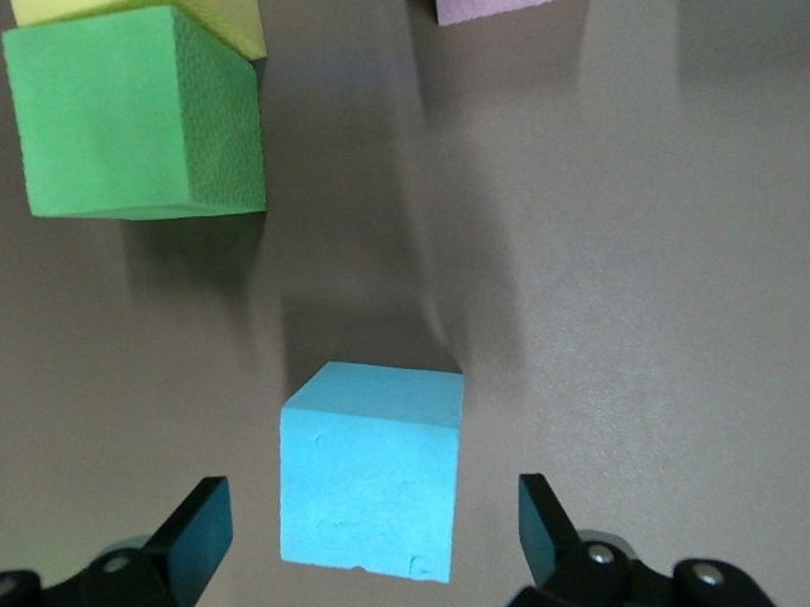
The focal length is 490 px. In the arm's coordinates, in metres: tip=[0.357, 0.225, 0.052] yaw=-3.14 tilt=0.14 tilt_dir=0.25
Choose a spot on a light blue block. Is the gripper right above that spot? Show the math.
Light blue block: at (370, 433)
Spot straight below the gripper: (377, 478)
Gap right in the picture ≈ -0.003 m
Gap up in the picture ≈ 0.016 m
Picture right, in the arm's axes = (cos(yaw), sin(yaw)) = (cos(-3.14), sin(-3.14)) = (-1.000, -0.002)
Picture up, in the arm's axes = (-sin(yaw), cos(yaw)) = (0.002, -1.000)
Move = gap right × picture right + gap up × picture up = -0.003 × (-1.000, -0.002) + 0.016 × (0.002, -1.000) = (0.003, -0.016) m
Goal = tip + move = (0.357, 0.225) + (0.003, -0.016) = (0.360, 0.209) m
Length of the move = √(0.003² + (-0.016)²) = 0.016 m
Lined up (within 0.02 m)? 0.016 < 0.02, so yes
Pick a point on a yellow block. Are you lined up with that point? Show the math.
Yellow block: at (232, 19)
Spot straight below the gripper: (377, 478)
Gap right in the picture ≈ -0.058 m
Gap up in the picture ≈ 0.161 m
Picture right, in the arm's axes = (cos(yaw), sin(yaw)) = (cos(-3.14), sin(-3.14)) = (-1.000, -0.002)
Picture up, in the arm's axes = (-sin(yaw), cos(yaw)) = (0.002, -1.000)
Move = gap right × picture right + gap up × picture up = -0.058 × (-1.000, -0.002) + 0.161 × (0.002, -1.000) = (0.058, -0.161) m
Goal = tip + move = (0.357, 0.225) + (0.058, -0.161) = (0.415, 0.064) m
Length of the move = √(0.058² + (-0.161)²) = 0.171 m
Lined up (within 0.02 m)? 0.171 ≥ 0.02, so no
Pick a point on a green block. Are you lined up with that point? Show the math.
Green block: at (136, 106)
Spot straight below the gripper: (377, 478)
Gap right in the picture ≈ -0.075 m
Gap up in the picture ≈ 0.123 m
Picture right, in the arm's axes = (cos(yaw), sin(yaw)) = (cos(-3.14), sin(-3.14)) = (-1.000, -0.002)
Picture up, in the arm's axes = (-sin(yaw), cos(yaw)) = (0.002, -1.000)
Move = gap right × picture right + gap up × picture up = -0.075 × (-1.000, -0.002) + 0.123 × (0.002, -1.000) = (0.075, -0.123) m
Goal = tip + move = (0.357, 0.225) + (0.075, -0.123) = (0.432, 0.102) m
Length of the move = √(0.075² + (-0.123)²) = 0.144 m
Lined up (within 0.02 m)? 0.144 ≥ 0.02, so no
